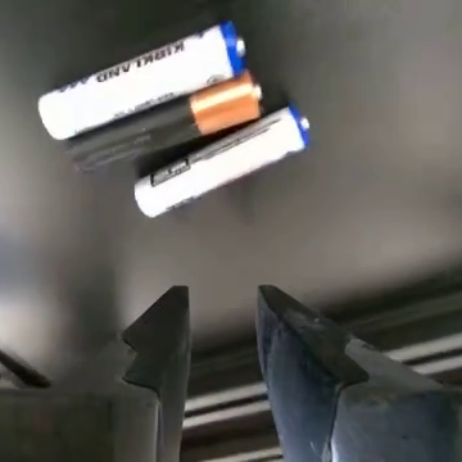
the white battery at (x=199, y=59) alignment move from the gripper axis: 0.7 centimetres left; 5.9 centimetres up
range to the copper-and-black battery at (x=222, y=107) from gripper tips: 5.1 centimetres
